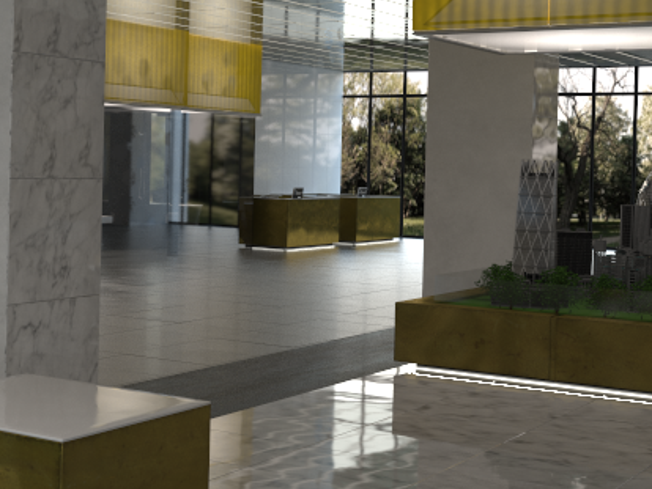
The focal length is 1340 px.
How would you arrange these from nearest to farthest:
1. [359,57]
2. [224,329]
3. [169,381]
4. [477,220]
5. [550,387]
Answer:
[169,381], [550,387], [224,329], [477,220], [359,57]

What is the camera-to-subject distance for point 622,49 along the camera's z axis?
781 inches

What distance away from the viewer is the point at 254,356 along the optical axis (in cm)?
1832

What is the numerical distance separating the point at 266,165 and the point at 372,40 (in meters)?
8.88

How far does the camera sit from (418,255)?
4112 centimetres

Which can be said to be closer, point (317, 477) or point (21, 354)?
point (21, 354)

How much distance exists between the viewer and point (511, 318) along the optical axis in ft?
57.3

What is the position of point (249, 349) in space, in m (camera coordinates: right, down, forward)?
(-1.03, 1.43, 18.89)

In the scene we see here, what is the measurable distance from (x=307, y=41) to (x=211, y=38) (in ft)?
9.35

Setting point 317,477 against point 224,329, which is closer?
point 317,477

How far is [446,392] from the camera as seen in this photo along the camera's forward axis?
16466 mm

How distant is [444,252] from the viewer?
23589 mm

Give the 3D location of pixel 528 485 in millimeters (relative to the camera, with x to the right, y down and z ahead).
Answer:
(1492, 1912, 11984)

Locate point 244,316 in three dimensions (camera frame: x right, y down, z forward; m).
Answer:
(-1.31, 1.19, 22.84)

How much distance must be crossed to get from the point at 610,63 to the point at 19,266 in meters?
38.5

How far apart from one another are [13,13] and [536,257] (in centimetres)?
1069

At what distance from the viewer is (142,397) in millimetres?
7953

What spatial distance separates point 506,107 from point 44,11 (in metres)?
13.4

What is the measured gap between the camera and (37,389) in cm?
793

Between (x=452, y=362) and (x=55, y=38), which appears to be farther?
(x=452, y=362)

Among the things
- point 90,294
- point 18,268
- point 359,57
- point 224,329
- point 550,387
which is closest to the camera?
point 18,268

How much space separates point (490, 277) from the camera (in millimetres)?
19267

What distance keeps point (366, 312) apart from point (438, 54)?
15.0ft
